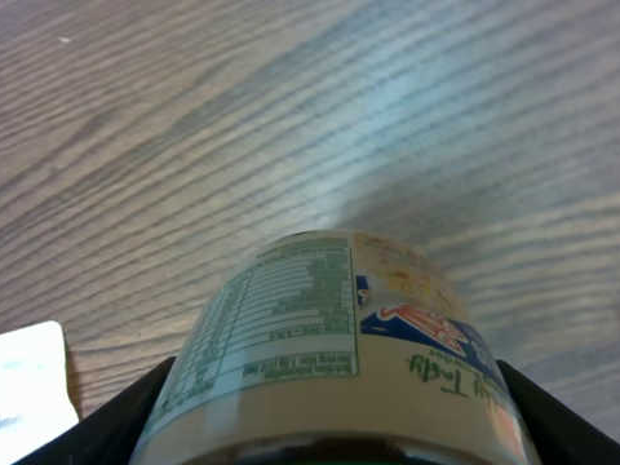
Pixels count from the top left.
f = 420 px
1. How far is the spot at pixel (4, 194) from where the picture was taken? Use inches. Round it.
10 inches.
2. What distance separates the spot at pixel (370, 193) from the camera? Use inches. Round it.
8 inches.
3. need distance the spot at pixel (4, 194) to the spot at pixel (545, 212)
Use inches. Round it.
12 inches.
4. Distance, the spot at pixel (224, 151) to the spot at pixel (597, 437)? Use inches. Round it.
8 inches.
